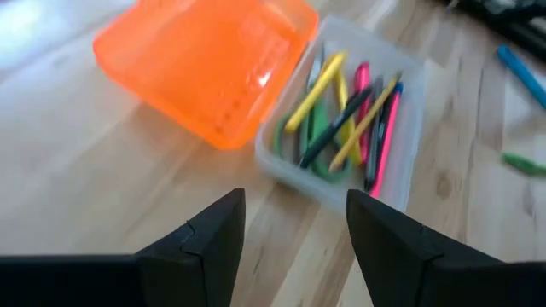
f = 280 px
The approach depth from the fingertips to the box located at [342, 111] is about 17.6 cm.
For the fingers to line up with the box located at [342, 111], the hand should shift 5.6 cm to the right.
